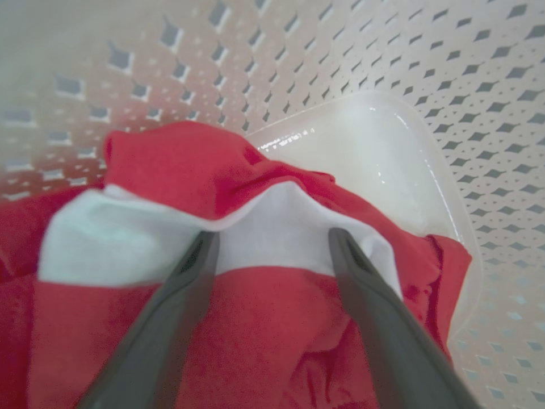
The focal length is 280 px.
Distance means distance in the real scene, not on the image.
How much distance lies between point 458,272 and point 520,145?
73 millimetres

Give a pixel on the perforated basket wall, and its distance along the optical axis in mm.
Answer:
[541,113], 113 mm

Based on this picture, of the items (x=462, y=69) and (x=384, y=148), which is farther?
(x=384, y=148)

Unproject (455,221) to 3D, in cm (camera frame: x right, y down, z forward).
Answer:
(12.0, 1.1, 17.8)

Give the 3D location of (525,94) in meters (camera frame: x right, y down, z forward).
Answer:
(0.111, -0.048, 0.113)

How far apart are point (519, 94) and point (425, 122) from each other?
0.049m

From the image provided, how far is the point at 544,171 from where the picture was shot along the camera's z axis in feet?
0.406

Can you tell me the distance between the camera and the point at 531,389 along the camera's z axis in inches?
5.00

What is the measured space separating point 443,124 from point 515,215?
6.3 cm

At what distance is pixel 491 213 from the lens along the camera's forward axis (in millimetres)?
156

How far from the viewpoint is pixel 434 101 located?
0.149 meters

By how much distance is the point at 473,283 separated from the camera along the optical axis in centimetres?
17.5

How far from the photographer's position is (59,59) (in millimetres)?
61

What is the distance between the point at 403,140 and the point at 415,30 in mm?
68

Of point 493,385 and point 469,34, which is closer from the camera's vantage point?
point 469,34

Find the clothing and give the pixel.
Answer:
(269, 324)

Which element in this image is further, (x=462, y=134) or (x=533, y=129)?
(x=462, y=134)

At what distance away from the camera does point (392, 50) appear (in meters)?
0.134

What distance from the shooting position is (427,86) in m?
0.146
